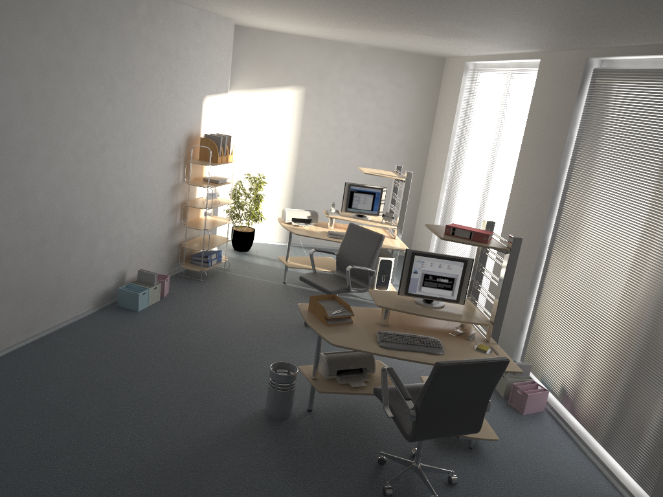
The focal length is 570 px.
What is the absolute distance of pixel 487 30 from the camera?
14.7 ft

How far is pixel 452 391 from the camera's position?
3309 millimetres

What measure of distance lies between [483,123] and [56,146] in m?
4.94

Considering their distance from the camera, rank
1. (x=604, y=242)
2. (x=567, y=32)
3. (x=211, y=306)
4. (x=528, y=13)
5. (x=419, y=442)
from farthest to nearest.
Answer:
1. (x=211, y=306)
2. (x=604, y=242)
3. (x=567, y=32)
4. (x=419, y=442)
5. (x=528, y=13)

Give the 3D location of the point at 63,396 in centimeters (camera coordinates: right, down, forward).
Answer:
(-195, 107, 417)

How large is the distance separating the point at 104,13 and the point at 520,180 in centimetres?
416

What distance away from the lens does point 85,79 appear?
4.85 m

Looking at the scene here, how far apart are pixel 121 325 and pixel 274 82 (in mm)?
4172

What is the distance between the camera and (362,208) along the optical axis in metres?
7.03

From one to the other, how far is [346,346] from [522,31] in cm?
267

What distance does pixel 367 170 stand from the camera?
22.9ft

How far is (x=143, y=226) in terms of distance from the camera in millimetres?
6084

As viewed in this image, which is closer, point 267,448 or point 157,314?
point 267,448

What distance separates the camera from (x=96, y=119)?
5067 mm

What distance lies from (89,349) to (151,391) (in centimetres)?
86

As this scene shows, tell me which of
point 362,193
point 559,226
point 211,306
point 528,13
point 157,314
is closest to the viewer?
point 528,13

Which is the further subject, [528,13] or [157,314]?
[157,314]

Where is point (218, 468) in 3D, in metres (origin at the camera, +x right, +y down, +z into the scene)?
(-0.72, 1.40, 3.65)

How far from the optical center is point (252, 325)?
5.78m

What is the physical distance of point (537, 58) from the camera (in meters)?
5.68

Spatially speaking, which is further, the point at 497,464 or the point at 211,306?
the point at 211,306

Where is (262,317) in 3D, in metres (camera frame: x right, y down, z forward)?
(-0.72, 0.72, 6.00)

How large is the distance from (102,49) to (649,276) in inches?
186
